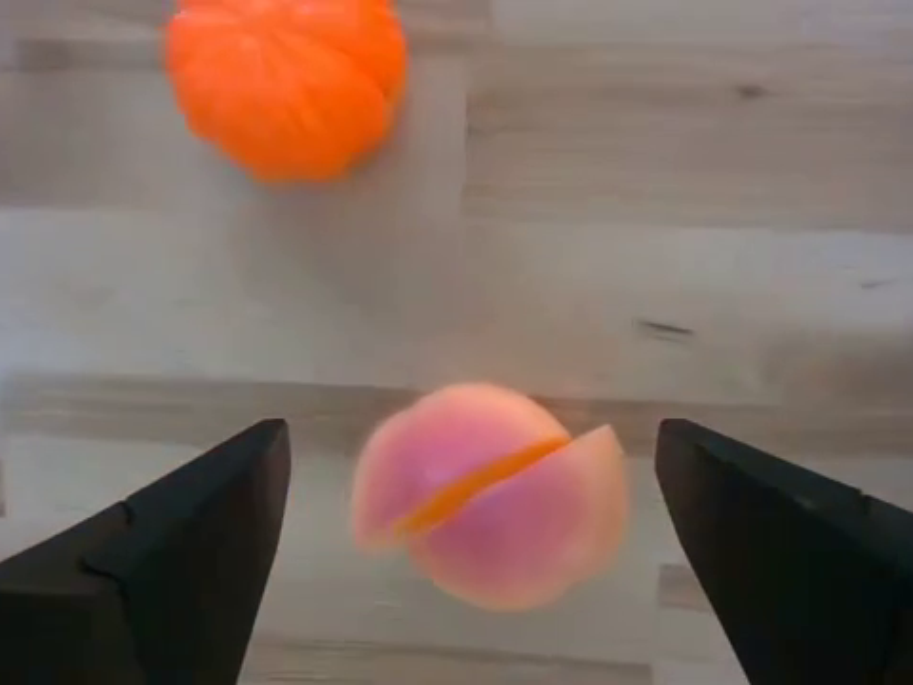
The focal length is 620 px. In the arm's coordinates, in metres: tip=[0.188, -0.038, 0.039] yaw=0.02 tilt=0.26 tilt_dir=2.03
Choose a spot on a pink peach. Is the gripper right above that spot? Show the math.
Pink peach: pixel (491, 497)
Where the gripper would land: (497, 390)
Error right in the picture ≈ 0.000 m
Error up in the picture ≈ -0.023 m
Picture right, in the arm's axes = (cos(yaw), sin(yaw)) = (cos(0.02), sin(0.02)) = (1.000, 0.020)
Picture up, in the arm's axes = (-sin(yaw), cos(yaw)) = (-0.020, 1.000)
Move = error right × picture right + error up × picture up = 0.000 × (1.000, 0.020) + (-0.023) × (-0.020, 1.000) = (0.000, -0.023) m
Target = tip + move = (0.188, -0.038) + (0.000, -0.023) = (0.188, -0.061) m
Length of the move = √(0.000² + (-0.023)²) = 0.023 m
Lined up (within 0.02 m)? 0.023 ≥ 0.02, so no
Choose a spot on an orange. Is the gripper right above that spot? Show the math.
Orange: pixel (288, 82)
Where the gripper would land: (497, 390)
Error right in the picture ≈ -0.042 m
Error up in the picture ≈ 0.068 m
Picture right, in the arm's axes = (cos(yaw), sin(yaw)) = (cos(0.02), sin(0.02)) = (1.000, 0.020)
Picture up, in the arm's axes = (-sin(yaw), cos(yaw)) = (-0.020, 1.000)
Move = error right × picture right + error up × picture up = -0.042 × (1.000, 0.020) + 0.068 × (-0.020, 1.000) = (-0.043, 0.067) m
Target = tip + move = (0.188, -0.038) + (-0.043, 0.067) = (0.145, 0.029) m
Length of the move = √((-0.043)² + 0.067²) = 0.080 m
Lined up (within 0.02 m)? 0.080 ≥ 0.02, so no
